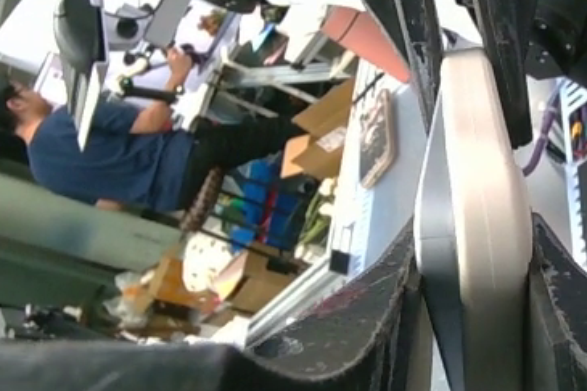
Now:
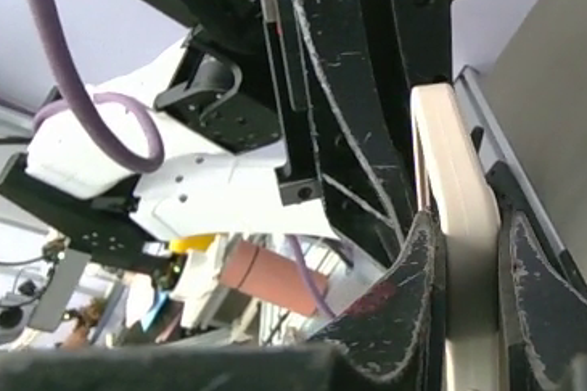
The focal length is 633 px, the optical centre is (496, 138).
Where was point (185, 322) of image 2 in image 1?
[289, 56]
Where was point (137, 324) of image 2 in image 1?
[248, 44]
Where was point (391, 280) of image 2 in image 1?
on the gripper
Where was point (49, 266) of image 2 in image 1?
out of view
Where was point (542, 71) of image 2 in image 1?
out of view
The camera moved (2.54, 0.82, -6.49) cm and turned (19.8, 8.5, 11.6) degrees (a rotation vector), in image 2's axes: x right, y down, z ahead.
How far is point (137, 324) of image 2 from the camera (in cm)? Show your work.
Same point in image 1: (248, 44)
Lens distortion: small
Corrected for the turn = (248, 44) rotated by (-19.8, -8.5, -11.6) degrees = (132, 333)
Shift in y = 333 - 324 = 9 px, too small to triangulate
Depth ≈ 243.3 cm
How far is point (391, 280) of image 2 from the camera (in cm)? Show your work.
Same point in image 1: it moves with the camera, so can't triangulate
Depth ≈ 10.1 cm
